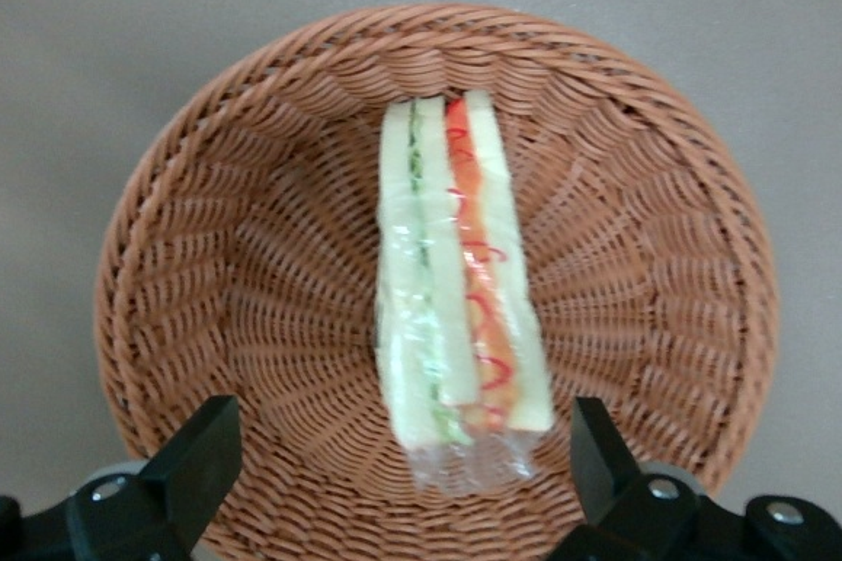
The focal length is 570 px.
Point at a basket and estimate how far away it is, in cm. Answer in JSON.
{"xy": [236, 284], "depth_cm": 28.1}
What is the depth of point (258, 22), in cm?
26.5
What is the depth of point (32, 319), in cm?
29.7
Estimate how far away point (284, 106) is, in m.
0.23
